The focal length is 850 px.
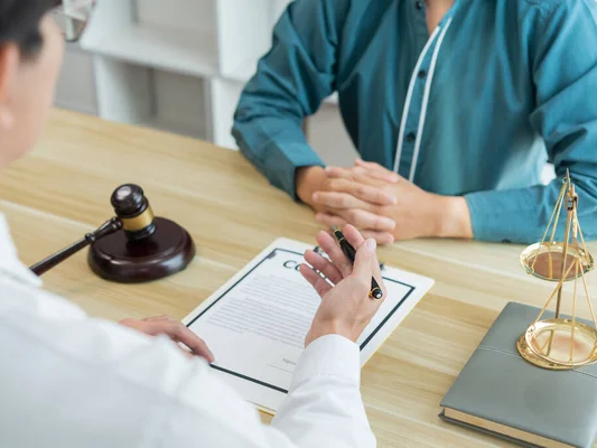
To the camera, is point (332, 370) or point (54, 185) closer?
point (332, 370)

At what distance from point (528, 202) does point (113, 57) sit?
2.32m

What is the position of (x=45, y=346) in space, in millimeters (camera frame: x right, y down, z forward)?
(-207, 100, 697)

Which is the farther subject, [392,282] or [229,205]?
[229,205]

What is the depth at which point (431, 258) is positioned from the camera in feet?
4.87

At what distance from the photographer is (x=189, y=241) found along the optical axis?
1478 mm

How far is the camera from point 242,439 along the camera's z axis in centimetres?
77

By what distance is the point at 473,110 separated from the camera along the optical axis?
5.88 feet

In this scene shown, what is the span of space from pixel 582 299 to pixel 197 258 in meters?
0.64

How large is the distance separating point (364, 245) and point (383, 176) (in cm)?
42

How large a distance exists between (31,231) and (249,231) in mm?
399

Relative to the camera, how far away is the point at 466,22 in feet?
5.67

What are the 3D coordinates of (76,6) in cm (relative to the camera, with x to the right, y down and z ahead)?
(-33, -33, 128)

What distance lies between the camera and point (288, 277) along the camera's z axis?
1.40 meters

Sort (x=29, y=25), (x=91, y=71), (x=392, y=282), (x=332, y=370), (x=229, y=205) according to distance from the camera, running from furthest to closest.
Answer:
(x=91, y=71) → (x=229, y=205) → (x=392, y=282) → (x=332, y=370) → (x=29, y=25)

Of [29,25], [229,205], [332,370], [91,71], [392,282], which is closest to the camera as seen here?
[29,25]

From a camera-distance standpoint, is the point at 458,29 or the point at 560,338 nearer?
the point at 560,338

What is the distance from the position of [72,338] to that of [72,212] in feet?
3.12

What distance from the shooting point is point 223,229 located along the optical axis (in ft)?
5.17

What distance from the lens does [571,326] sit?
121cm

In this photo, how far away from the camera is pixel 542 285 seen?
1.39 meters

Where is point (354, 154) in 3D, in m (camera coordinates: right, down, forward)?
(0.22, -0.28, 3.39)

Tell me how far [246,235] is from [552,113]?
620mm
